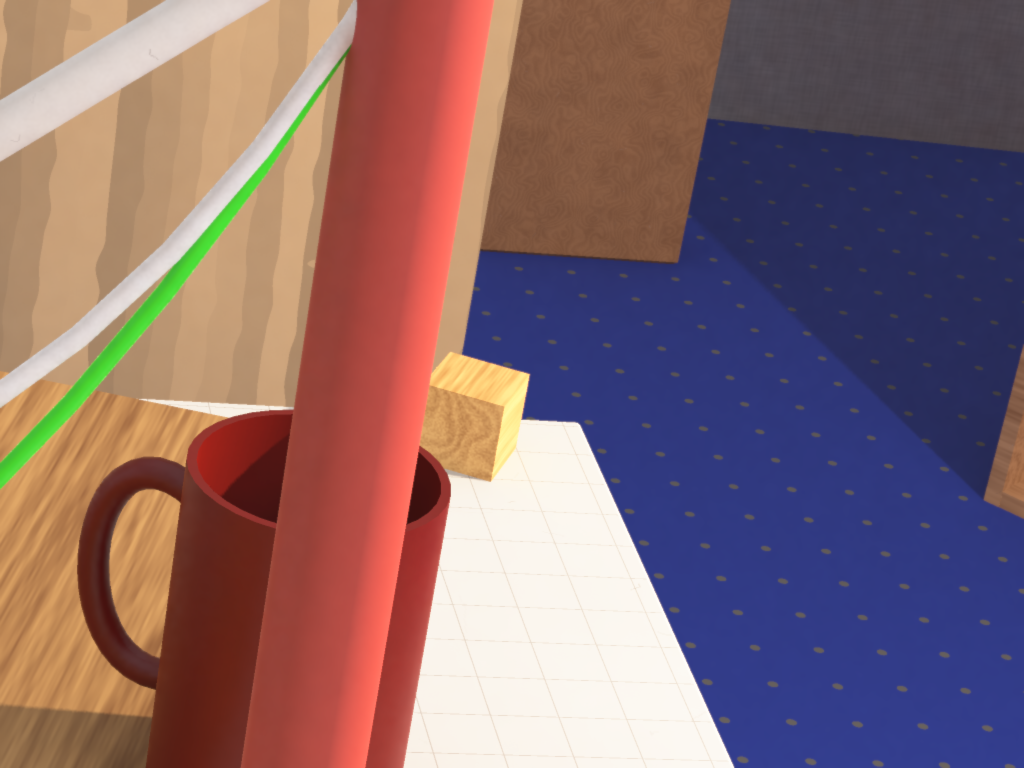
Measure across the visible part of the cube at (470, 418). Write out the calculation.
Physical span ≈ 4.4 cm
Edge pixels: (456, 471), (487, 362)
Apparent span = √((487 - 456)² + (471 - 362)²) = 113 px
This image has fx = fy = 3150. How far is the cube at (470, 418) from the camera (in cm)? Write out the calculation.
Depth = focal length · physical span / apparent span = 3150 · 4.4 / 113 = 122.7 cm
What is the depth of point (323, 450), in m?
0.60
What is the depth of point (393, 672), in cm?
92.6
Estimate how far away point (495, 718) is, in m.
1.04
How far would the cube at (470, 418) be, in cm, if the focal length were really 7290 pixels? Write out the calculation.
Depth = focal length · physical span / apparent span = 7290 · 4.4 / 113 = 283.9 cm
